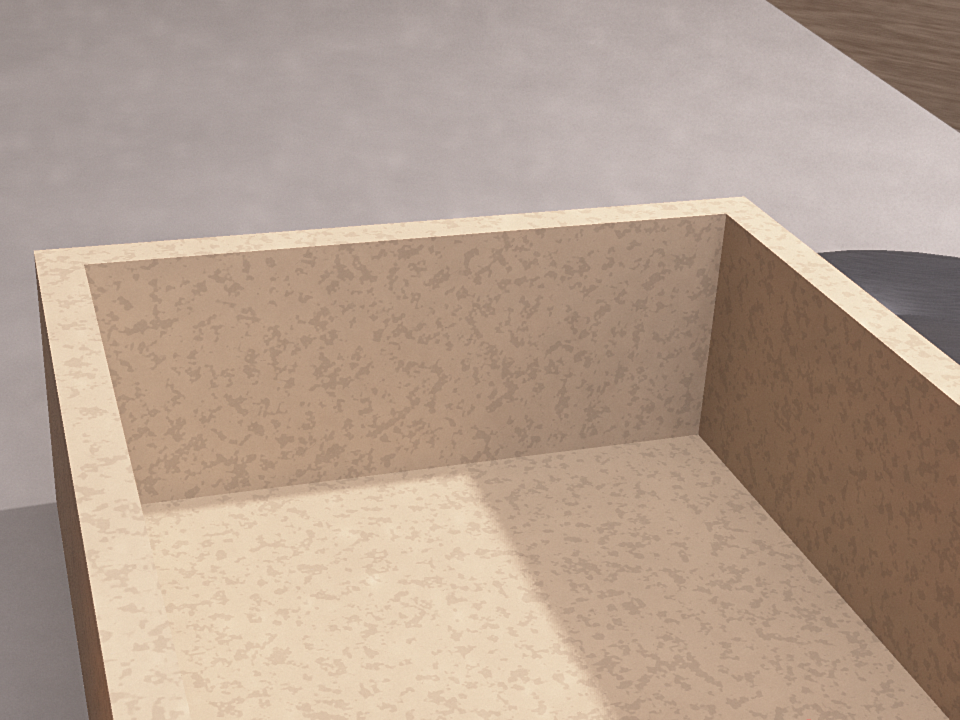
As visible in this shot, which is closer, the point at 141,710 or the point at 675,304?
the point at 141,710

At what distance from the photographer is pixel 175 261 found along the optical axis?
1.288 feet

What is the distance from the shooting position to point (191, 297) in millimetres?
398

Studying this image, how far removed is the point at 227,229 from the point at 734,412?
244 millimetres

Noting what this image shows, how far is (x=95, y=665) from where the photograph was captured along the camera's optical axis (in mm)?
281

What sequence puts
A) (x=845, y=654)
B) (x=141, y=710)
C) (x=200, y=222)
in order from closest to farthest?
(x=141, y=710) < (x=845, y=654) < (x=200, y=222)

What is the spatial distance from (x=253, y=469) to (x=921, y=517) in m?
0.179

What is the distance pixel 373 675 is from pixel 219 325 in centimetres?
10.3

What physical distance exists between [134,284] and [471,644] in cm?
12.4

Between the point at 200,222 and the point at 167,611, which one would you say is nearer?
the point at 167,611

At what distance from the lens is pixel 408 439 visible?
0.439m

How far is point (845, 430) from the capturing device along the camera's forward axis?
388 mm

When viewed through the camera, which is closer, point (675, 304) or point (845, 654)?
point (845, 654)

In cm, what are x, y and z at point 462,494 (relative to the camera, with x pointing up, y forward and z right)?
(-3.8, 43.3, -0.5)

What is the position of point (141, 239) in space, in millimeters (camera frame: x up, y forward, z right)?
(46, 592, -130)

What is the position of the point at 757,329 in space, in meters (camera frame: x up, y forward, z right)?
(0.008, 0.427, 0.077)

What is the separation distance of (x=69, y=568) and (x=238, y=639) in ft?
0.145

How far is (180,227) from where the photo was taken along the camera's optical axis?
1.984ft

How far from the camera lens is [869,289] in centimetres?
55.9

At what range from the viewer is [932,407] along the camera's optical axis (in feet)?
1.149

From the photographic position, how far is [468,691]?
357mm

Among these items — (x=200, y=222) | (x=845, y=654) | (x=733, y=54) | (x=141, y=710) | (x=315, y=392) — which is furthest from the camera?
(x=733, y=54)

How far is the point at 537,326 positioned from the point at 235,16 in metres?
0.516
